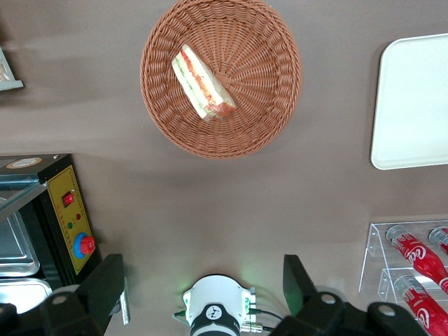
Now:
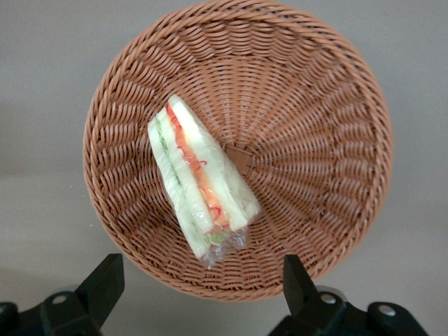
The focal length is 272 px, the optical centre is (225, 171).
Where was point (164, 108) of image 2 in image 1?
[180, 52]
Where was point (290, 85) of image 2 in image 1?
[248, 34]
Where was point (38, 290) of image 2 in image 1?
[115, 167]
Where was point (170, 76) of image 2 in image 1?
[181, 33]
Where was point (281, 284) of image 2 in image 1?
[248, 147]
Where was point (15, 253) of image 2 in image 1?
[100, 146]
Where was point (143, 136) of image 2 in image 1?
[169, 70]
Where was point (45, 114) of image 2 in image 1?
[112, 60]
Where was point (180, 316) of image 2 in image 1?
[196, 180]
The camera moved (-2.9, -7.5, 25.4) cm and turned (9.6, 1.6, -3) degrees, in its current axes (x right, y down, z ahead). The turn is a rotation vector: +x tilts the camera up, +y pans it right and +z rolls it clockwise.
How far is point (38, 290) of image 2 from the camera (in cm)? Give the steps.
Match in image 1: (115, 167)
Lens distortion: small
Corrected for the turn = (115, 167) rotated by (-9.6, -1.6, 3) degrees = (104, 207)
Shift in y = 207 - 290 = -83 px
Pixels from centre = 207 - 171 = 36 px
Depth = (focal length * move down - pixels from centre * move ahead) / shift = (272 * (-7.5) - 36 * 25.4) / (-83) = (-2040 - 914.4) / (-83) = -2954.4 / (-83) = 35.6 cm
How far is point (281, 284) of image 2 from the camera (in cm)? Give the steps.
Match in image 1: (248, 147)
Lens distortion: small
Corrected for the turn = (248, 147) rotated by (-9.6, -1.6, 3) degrees = (240, 194)
Shift in y = 194 - 284 = -90 px
Pixels from centre = 194 - 171 = 23 px
Depth = (focal length * move down - pixels from centre * move ahead) / shift = (272 * (-7.5) - 23 * 25.4) / (-90) = (-2040 - 584.2) / (-90) = -2624.2 / (-90) = 29.2 cm
